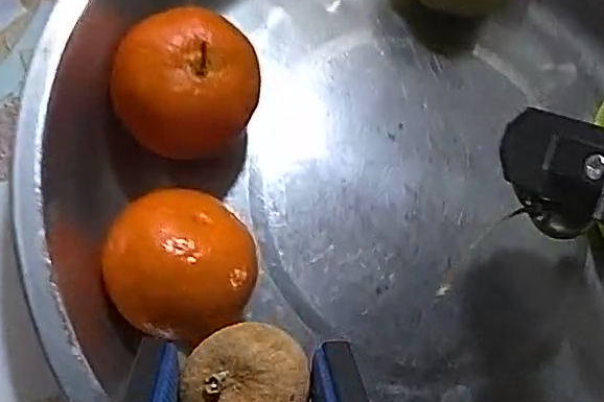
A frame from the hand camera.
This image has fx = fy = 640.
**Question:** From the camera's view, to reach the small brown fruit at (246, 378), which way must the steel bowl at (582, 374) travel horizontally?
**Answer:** Left

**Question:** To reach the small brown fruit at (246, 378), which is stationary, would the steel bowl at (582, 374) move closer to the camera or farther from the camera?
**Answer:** Closer

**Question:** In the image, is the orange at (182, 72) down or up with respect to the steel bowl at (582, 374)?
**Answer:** Up

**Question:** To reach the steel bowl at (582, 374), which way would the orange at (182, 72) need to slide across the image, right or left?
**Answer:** Right

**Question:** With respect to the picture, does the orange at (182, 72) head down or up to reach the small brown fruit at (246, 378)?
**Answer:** Down

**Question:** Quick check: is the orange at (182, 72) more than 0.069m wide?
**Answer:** Nope

